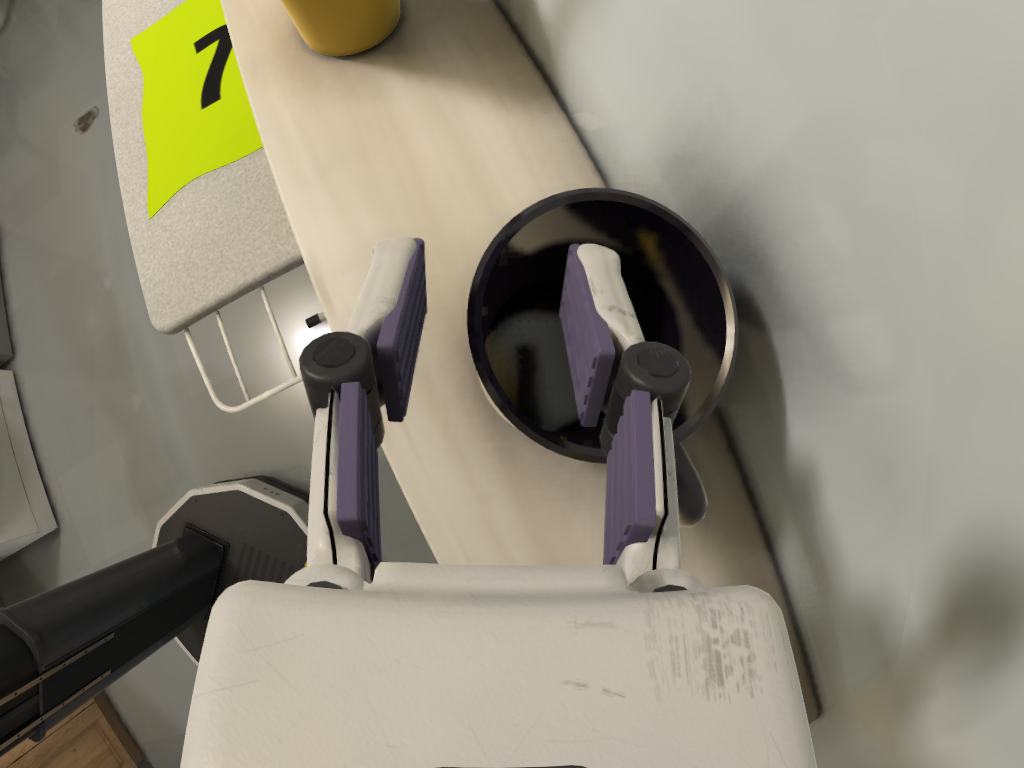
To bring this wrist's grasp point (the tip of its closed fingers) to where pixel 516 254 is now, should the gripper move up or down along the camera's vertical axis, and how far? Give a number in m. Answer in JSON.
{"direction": "up", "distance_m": 0.023}

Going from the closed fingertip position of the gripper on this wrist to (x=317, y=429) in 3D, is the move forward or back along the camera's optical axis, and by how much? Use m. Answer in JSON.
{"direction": "back", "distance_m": 0.038}

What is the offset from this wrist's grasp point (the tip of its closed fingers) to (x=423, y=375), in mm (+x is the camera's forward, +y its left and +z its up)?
(102, 35, -16)

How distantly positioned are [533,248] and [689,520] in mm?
105

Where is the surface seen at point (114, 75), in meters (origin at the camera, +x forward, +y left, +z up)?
(0.569, 0.620, 0.482)

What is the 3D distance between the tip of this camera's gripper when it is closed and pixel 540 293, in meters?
0.105

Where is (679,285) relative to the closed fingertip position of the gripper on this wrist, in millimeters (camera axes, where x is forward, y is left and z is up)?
(39, -61, 14)

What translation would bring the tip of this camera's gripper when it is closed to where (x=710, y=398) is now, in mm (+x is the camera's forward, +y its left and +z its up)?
(11, -62, -24)

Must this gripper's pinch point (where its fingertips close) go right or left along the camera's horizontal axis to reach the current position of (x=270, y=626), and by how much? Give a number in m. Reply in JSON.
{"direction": "left", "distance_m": 0.022}

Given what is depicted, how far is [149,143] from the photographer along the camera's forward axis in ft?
1.859

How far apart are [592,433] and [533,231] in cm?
8.4

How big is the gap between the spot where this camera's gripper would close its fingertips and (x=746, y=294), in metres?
0.100

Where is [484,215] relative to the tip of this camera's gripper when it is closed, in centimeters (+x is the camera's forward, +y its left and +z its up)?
(10.8, 0.9, 6.0)

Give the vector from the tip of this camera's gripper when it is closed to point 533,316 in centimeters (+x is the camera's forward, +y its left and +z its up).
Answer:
(10.0, -1.4, 1.1)

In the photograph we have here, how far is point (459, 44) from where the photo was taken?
0.248 meters

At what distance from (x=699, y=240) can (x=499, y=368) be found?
0.110 m

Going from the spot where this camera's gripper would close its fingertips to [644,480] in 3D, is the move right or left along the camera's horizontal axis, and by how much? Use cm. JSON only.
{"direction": "right", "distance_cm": 2.6}

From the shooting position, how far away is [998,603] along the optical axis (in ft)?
0.313

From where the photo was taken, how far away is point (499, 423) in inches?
9.35

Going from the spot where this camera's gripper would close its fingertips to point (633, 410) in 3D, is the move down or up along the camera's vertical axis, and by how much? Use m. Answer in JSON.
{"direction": "down", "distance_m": 0.024}
